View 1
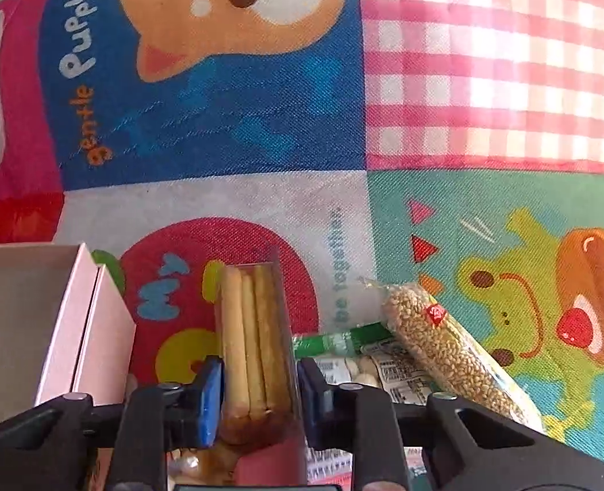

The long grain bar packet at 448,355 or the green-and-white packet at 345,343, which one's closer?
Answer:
The long grain bar packet
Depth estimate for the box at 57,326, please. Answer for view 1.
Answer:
0.127 meters
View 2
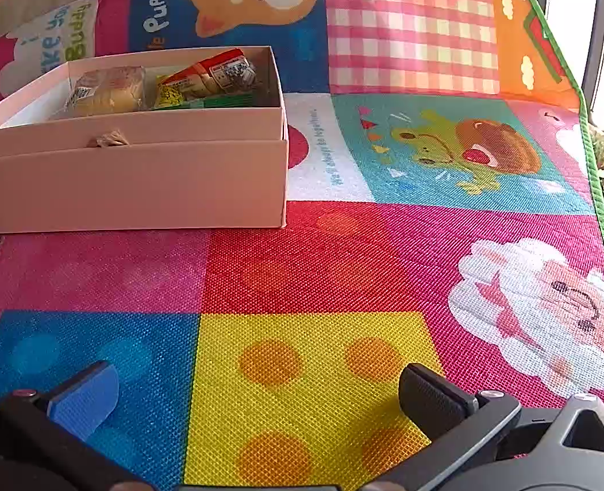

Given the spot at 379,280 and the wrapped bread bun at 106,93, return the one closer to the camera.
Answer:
The spot at 379,280
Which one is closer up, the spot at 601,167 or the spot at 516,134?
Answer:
The spot at 516,134
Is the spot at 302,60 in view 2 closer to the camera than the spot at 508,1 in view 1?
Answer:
No
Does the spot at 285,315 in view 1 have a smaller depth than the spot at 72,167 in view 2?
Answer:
Yes
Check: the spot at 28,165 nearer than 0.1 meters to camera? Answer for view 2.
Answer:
No
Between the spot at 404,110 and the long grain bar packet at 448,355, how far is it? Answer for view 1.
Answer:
0.140 meters
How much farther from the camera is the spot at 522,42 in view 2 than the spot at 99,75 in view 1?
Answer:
0.186 meters
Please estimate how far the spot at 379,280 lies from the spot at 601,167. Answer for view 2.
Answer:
2.139 meters
